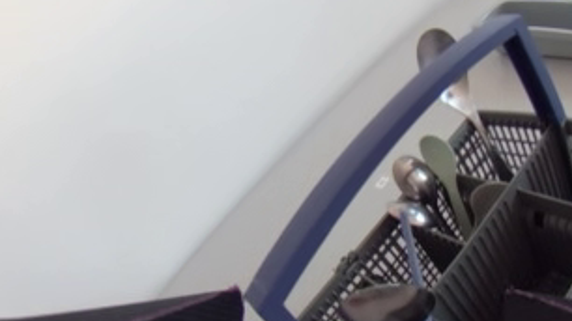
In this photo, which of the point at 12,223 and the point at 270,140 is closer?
the point at 12,223

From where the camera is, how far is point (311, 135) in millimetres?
753

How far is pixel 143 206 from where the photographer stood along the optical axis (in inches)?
26.47

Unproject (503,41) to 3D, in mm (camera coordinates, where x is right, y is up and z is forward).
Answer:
(115, 67, 202)

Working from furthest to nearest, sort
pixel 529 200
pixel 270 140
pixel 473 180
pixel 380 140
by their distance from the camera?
1. pixel 270 140
2. pixel 473 180
3. pixel 529 200
4. pixel 380 140

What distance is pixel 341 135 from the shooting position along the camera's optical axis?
67.9 centimetres

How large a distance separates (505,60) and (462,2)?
314mm

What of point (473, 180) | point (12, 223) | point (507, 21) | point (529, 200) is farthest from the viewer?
point (12, 223)

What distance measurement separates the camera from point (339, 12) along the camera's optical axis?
0.781 metres

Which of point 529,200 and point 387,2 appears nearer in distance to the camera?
point 529,200

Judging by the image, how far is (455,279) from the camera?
22.5 cm

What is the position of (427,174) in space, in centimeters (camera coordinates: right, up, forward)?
(10.2, -1.0, 29.6)

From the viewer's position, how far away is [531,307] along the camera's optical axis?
8.3 cm

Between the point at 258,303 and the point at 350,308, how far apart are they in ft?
0.147

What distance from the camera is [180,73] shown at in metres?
0.671

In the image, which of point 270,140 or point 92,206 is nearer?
point 92,206

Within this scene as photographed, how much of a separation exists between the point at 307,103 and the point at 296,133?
0.059m

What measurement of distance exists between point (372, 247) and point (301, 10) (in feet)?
1.881

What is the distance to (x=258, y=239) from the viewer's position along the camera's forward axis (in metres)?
0.609

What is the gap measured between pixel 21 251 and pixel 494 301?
26.26 inches

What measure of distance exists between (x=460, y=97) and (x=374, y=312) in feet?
0.668

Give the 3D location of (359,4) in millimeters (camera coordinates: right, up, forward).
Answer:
(137, 313, 798)

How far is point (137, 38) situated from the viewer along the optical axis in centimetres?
63.1
